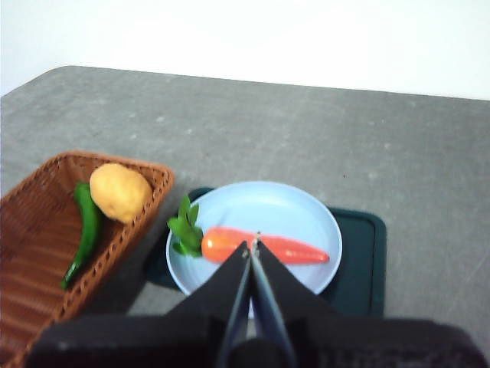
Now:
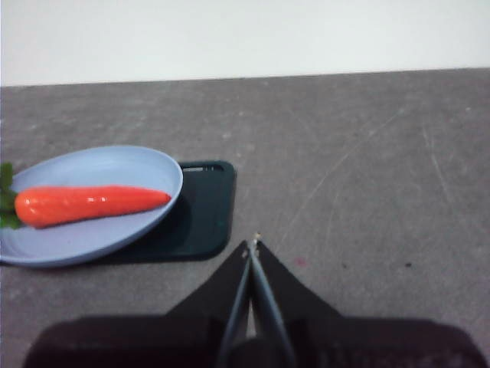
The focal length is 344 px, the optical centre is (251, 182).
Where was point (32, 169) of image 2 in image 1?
[205, 198]
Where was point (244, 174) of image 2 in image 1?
[394, 234]
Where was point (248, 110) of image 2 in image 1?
[395, 143]
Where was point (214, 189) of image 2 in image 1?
[366, 249]
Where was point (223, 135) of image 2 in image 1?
[370, 174]
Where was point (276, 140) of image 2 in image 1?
[428, 193]
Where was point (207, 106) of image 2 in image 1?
[350, 130]
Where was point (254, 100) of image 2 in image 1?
[401, 128]
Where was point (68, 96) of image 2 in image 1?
[215, 96]
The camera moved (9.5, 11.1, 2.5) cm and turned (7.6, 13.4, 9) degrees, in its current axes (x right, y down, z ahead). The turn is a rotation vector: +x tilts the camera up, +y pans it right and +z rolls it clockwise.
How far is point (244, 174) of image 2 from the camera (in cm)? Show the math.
Same point in image 1: (394, 234)
Lens distortion: small
With the camera's turn undone = (394, 234) rotated by (-7.6, -13.4, -9) degrees = (318, 260)
Shift in y = 260 − 174 = 86 px
Pixels from centre = 260 − 182 = 78 px
Depth = (focal length × move down − pixels from centre × move ahead) / shift = (344 × 11.1 − 78 × 2.5) / 86 = (3818.4 − 195) / 86 = 3623.4 / 86 = 42.1 cm
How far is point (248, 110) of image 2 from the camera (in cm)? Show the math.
Same point in image 1: (395, 143)
Lens distortion: small
With the camera's turn undone = (395, 143) rotated by (-7.6, -13.4, -9) degrees = (303, 175)
Shift in y = 175 − 110 = 65 px
Pixels from centre = 175 − 182 = -7 px
Depth = (focal length × move down − pixels from centre × move ahead) / shift = (344 × 11.1 − (-7) × 2.5) / 65 = (3818.4 − (-17.5)) / 65 = 3835.9 / 65 = 59.0 cm
